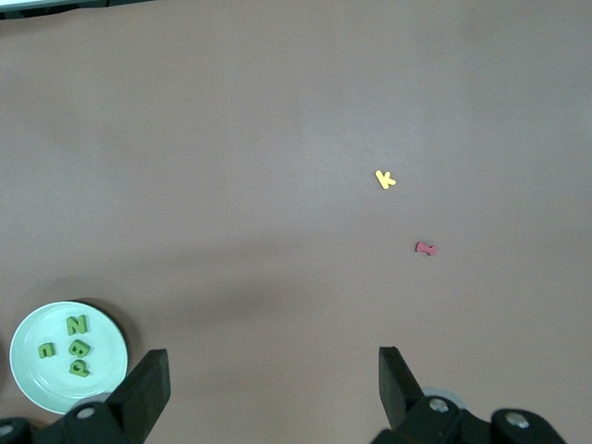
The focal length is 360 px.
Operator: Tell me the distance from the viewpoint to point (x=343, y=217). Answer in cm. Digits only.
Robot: 60.5
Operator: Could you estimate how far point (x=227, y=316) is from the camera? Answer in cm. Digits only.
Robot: 62.0
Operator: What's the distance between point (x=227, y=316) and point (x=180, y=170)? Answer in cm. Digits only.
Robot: 26.2
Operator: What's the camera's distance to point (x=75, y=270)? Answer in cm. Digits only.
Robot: 61.6
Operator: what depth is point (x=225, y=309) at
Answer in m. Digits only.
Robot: 0.619
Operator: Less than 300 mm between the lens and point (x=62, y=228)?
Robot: nope
